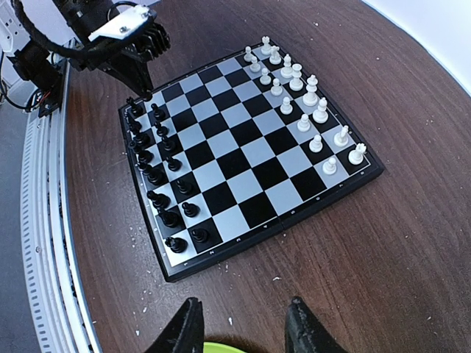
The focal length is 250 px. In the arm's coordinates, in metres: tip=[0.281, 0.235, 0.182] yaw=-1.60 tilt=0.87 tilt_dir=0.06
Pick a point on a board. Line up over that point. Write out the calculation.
Board: at (246, 169)
Spot straight below the gripper: (261, 295)
Gap right in the picture ~ -0.011 m
Gap up in the picture ~ 0.140 m
Picture right, in the arm's axes = (cos(yaw), sin(yaw)) = (cos(-1.60), sin(-1.60)) = (-0.029, -1.000)
Picture up, in the arm's axes = (-sin(yaw), cos(yaw)) = (1.000, -0.029)
Move = gap right * picture right + gap up * picture up = -0.011 * (-0.029, -1.000) + 0.140 * (1.000, -0.029) = (0.140, 0.007) m
Target = tip + move = (0.281, 0.235) + (0.140, 0.007) = (0.421, 0.242) m
Distance to move = sqrt(0.140**2 + 0.007**2) = 0.140 m
Lined up to begin with (within 0.02 m)? 0.140 >= 0.02, so no
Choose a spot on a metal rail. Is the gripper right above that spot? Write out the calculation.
Metal rail: at (43, 220)
Spot straight below the gripper: (261, 295)
Gap right in the picture ~ -0.349 m
Gap up in the picture ~ 0.084 m
Picture right, in the arm's axes = (cos(yaw), sin(yaw)) = (cos(-1.60), sin(-1.60)) = (-0.029, -1.000)
Picture up, in the arm's axes = (-sin(yaw), cos(yaw)) = (1.000, -0.029)
Move = gap right * picture right + gap up * picture up = -0.349 * (-0.029, -1.000) + 0.084 * (1.000, -0.029) = (0.094, 0.347) m
Target = tip + move = (0.281, 0.235) + (0.094, 0.347) = (0.375, 0.582) m
Distance to move = sqrt(0.094**2 + 0.347**2) = 0.360 m
Lined up (within 0.02 m)? 0.360 >= 0.02, so no
